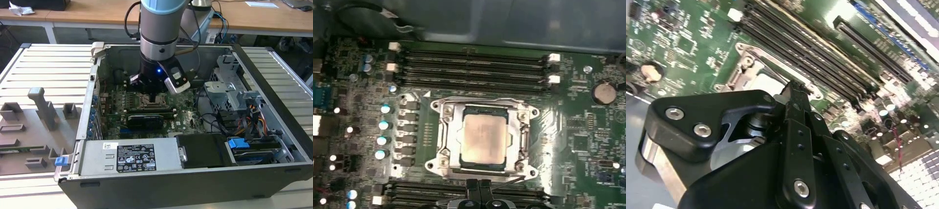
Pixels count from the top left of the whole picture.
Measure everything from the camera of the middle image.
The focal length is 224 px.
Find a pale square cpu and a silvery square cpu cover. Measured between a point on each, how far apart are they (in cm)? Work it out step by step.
Pale square cpu: at (482, 141), depth: about 20.0 cm
Silvery square cpu cover: at (444, 135), depth: about 20.4 cm
Difference in the image plane: about 3.5 cm
Depth difference = 20.4 - 20.0 = 0.4 cm
Total distance = sqrt(difference in the image plane^2 + depth difference^2) = sqrt(3.5^2 + 0.4^2) = 3.5 cm
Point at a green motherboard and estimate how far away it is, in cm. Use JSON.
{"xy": [578, 135], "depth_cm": 21.0}
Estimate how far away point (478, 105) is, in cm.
20.8
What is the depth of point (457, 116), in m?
0.205
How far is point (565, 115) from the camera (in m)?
0.212
